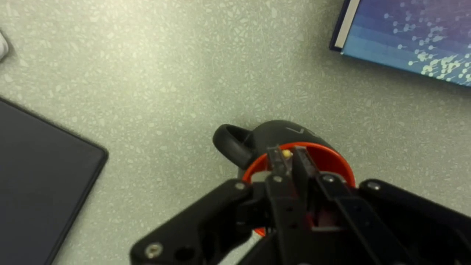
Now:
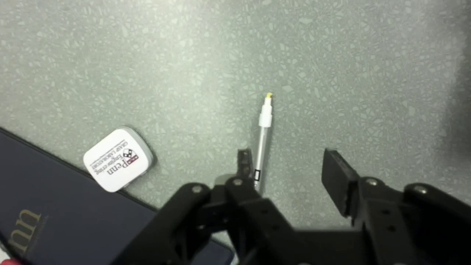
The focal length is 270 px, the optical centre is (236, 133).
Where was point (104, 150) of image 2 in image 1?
out of view
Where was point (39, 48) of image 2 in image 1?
out of view
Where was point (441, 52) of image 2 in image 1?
out of view
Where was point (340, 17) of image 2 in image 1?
out of view
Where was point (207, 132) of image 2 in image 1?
[67, 18]
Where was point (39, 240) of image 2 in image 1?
out of view
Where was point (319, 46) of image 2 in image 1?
out of view
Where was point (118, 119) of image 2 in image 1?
out of view
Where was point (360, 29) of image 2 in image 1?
out of view
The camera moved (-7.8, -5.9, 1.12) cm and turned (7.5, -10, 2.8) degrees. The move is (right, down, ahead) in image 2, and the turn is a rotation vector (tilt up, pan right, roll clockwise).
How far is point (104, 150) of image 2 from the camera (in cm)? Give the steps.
Same point in image 1: out of view, so can't triangulate
Estimated depth ≈ 25.7 cm
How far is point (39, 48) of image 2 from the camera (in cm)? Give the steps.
Same point in image 1: out of view, so can't triangulate
Estimated depth ≈ 25.4 cm
